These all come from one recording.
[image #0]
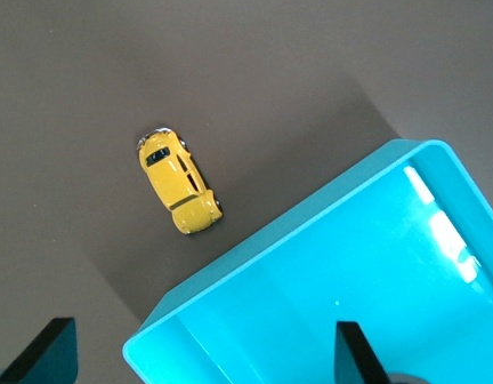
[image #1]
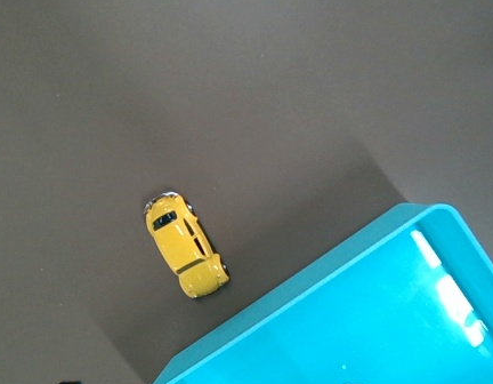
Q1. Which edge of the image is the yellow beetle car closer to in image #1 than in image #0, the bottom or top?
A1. Bottom

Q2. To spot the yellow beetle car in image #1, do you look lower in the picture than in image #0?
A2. Yes

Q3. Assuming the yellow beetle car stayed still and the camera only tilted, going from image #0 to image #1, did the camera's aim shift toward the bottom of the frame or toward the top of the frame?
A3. Toward the top of the frame

